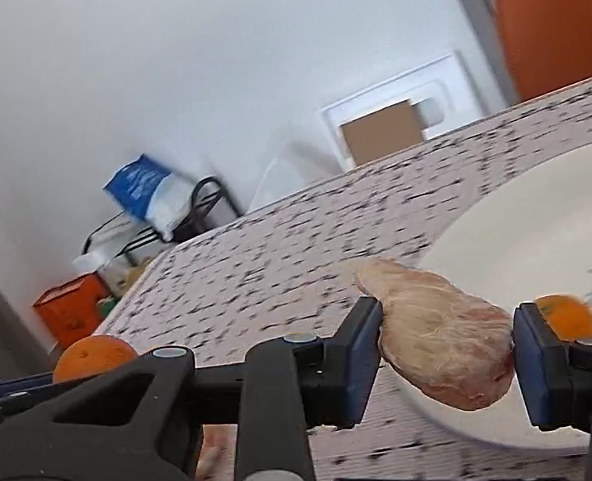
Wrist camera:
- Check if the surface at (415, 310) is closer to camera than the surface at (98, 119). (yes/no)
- Yes
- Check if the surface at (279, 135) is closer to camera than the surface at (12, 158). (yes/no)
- Yes
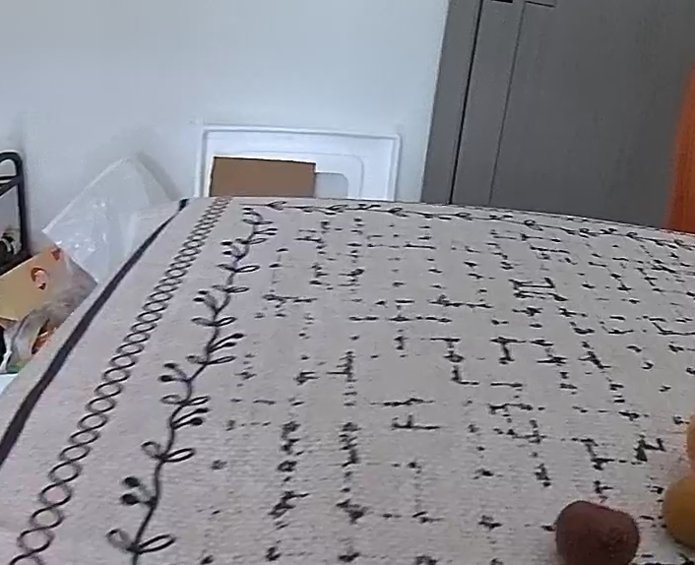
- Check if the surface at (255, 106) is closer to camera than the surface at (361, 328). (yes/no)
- No
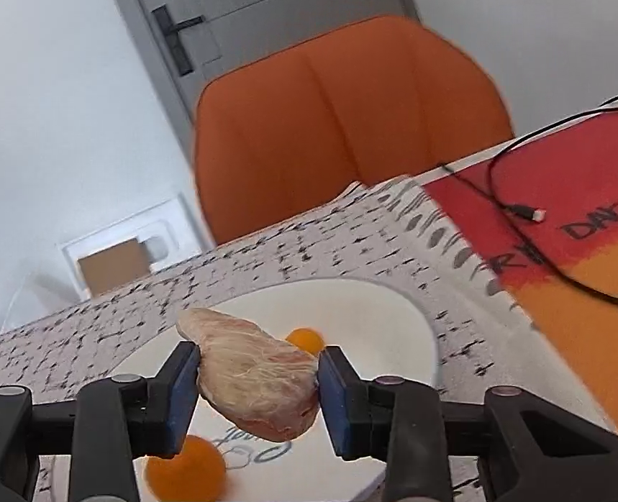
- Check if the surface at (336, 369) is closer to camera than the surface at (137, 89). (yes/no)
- Yes
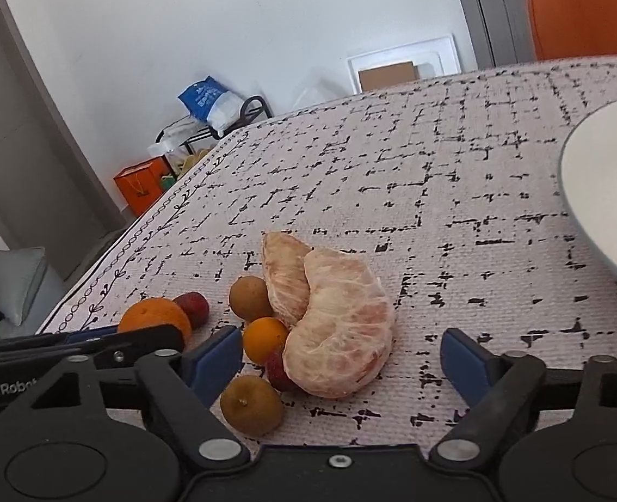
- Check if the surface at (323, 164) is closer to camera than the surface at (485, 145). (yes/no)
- No
